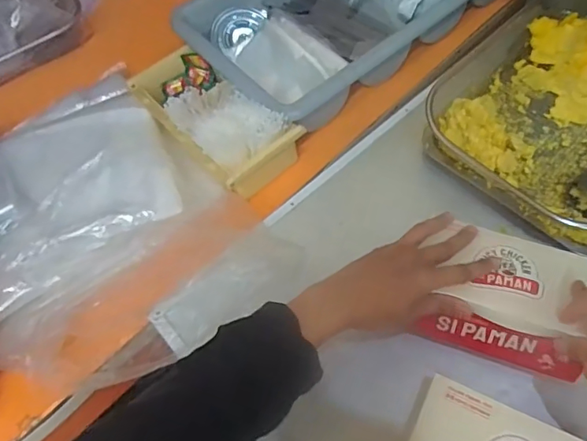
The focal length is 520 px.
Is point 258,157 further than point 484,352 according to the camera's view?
Yes

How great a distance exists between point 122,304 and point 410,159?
37.4 cm

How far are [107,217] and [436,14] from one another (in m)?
0.499

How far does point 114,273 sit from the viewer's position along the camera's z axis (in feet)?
2.028

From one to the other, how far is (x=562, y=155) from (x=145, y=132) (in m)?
0.534

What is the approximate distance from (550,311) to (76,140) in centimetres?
58.9

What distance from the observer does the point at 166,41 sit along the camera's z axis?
91.5 centimetres

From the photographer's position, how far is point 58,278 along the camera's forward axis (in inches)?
25.76

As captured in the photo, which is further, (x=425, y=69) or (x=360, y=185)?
(x=425, y=69)

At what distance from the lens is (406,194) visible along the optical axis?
609mm

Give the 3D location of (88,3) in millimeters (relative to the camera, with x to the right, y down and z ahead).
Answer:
(-321, -351, 868)

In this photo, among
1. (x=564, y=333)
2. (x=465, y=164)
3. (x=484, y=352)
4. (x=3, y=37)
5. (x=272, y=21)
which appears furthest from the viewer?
(x=3, y=37)

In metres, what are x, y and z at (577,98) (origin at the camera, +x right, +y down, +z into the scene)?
(0.377, -0.161, 0.624)

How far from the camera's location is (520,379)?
1.638ft

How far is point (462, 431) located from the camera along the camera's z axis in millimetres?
435

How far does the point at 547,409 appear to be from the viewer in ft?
1.593

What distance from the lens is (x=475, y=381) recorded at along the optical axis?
20.24 inches

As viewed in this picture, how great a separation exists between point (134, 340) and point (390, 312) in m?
0.309

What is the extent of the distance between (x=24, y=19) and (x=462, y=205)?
67.7cm

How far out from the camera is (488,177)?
1.878 feet

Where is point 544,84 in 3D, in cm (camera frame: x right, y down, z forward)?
(34.1, -18.4, 64.5)

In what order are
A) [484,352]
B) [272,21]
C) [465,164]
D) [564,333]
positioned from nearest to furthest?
1. [564,333]
2. [484,352]
3. [465,164]
4. [272,21]
